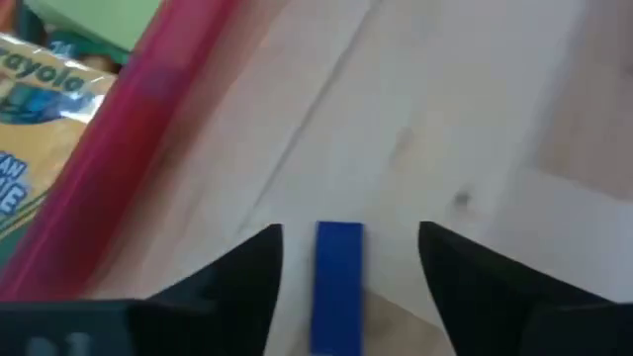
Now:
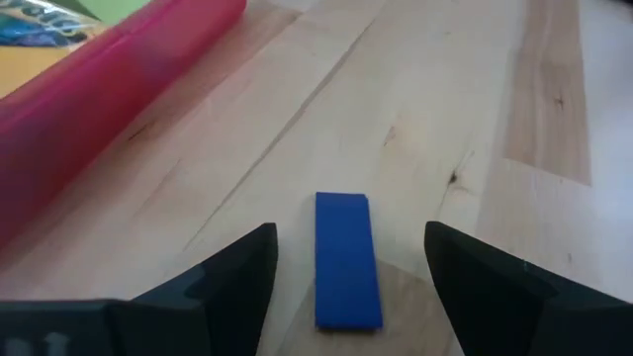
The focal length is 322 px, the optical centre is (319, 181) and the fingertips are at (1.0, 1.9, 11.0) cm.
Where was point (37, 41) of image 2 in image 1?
[56, 111]
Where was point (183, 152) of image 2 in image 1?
[202, 178]
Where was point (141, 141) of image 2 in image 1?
[166, 169]
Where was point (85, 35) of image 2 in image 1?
[92, 94]
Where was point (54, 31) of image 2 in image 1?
[66, 96]
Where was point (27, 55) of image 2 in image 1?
[53, 133]
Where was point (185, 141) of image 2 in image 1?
[202, 167]
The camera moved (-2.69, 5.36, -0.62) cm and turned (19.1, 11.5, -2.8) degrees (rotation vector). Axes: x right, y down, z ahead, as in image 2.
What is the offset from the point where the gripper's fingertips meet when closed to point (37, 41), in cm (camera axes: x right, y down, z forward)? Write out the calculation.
In image 1: (56, 111)
Lens distortion: small
Corrected for the turn = (56, 111) rotated by (-19.1, -11.5, 2.8) degrees = (-63, 200)
Shift in y = 200 - 41 = 159 px
Pixels from centre = 200 - 181 = 19 px
Depth = (focal length * move down - pixels from centre * move ahead) / shift = (322 * 5.36 - 19 * (-0.62)) / 159 = (1725.92 - (-11.78)) / 159 = 1737.7 / 159 = 10.9 cm
Right of the camera ≈ -9.7 cm
Down from the camera ≈ -4.8 cm
From the fingertips = (right, down, depth) - fingertips = (-9.7, -4.8, 10.9) - (1.0, 1.9, 11.0) = (-10.7, -6.7, -0.1) cm
Between the fingers? no
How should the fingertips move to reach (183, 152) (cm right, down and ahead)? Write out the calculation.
In image 1: (202, 178)
Lens distortion: small
Corrected for the turn = (202, 178) rotated by (-19.1, -11.5, 2.8) degrees = (110, 287)
Shift in y = 287 - 152 = 135 px
Pixels from centre = 287 - 181 = 106 px
Depth = (focal length * move down - pixels from centre * move ahead) / shift = (322 * 5.36 - 106 * (-0.62)) / 135 = (1725.92 - (-65.72)) / 135 = 1791.64 / 135 = 13.3 cm
Right of the camera = (x - centre x) * depth / focal length = (183 - 319) * 13.3 / 322 = -5.6 cm
Down from the camera = (y - centre y) * depth / focal length = (152 - 181) * 13.3 / 322 = -1.2 cm
From the fingertips = (right, down, depth) - fingertips = (-5.6, -1.2, 13.3) - (1.0, 1.9, 11.0) = (-6.6, -3.1, 2.3) cm
Between the fingers? no
